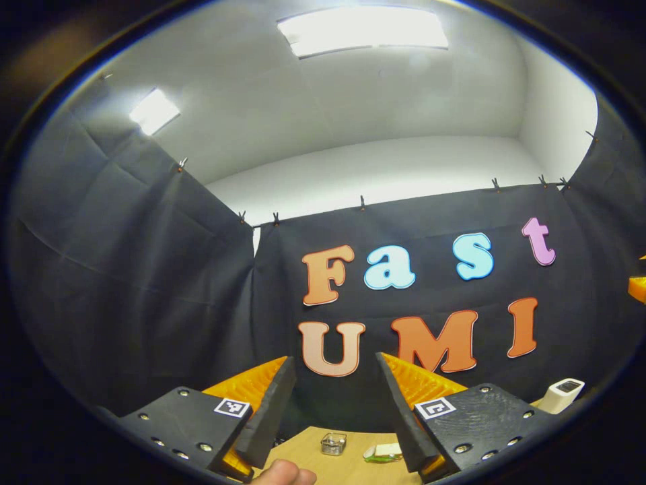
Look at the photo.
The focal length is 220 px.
Of the pair point x=379, y=333 and point x=365, y=215, the one farther out is point x=365, y=215.
The range from the camera to point x=437, y=210 is 0.933 metres.
Of point x=301, y=156 and point x=318, y=309, the one in front from the camera's view is point x=318, y=309.
The photo places point x=254, y=234 at a depth of 1.425 metres.
Point x=465, y=211 sits 0.872 metres from the camera.
In the real scene, point x=365, y=215 and point x=254, y=234 are separated by 0.784 metres, point to point.
The real-world distance between point x=437, y=210 and point x=379, y=333 is approximately 0.710 metres.
